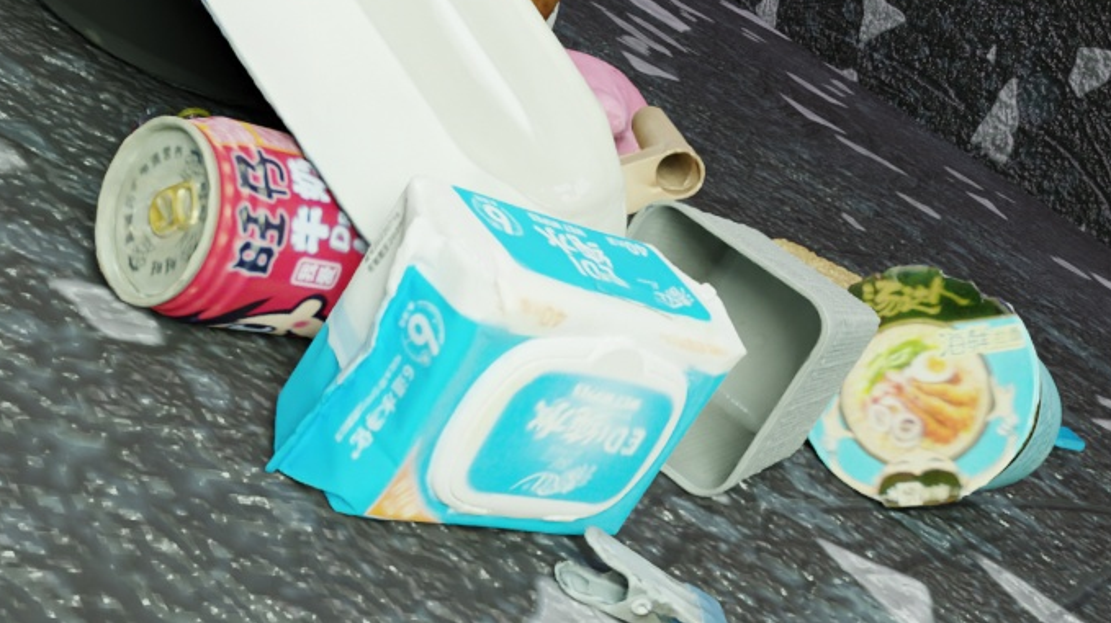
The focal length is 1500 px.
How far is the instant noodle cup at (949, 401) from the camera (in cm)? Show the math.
Opposite edges: (807, 434), (1058, 433)
Real size across the view ≈ 12.1 cm
Size in pixels = √((1058 - 807)² + (434 - 433)²) = 251 px
Distance = focal length × real size / size in pixels = 1500 × 12.1 / 251 = 72.3 cm
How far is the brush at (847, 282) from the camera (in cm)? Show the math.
Opposite edges: (786, 238), (1082, 447)
Real size across the view ≈ 22.5 cm
Size in pixels = √((1082 - 786)² + (447 - 238)²) = 362 px
Distance = focal length × real size / size in pixels = 1500 × 22.5 / 362 = 93.2 cm
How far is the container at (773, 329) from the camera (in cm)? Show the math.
Opposite edges: (705, 212), (705, 496)
Real size across the view ≈ 11.9 cm
Size in pixels = 496 - 212 = 284 px
Distance = focal length × real size / size in pixels = 1500 × 11.9 / 284 = 62.9 cm
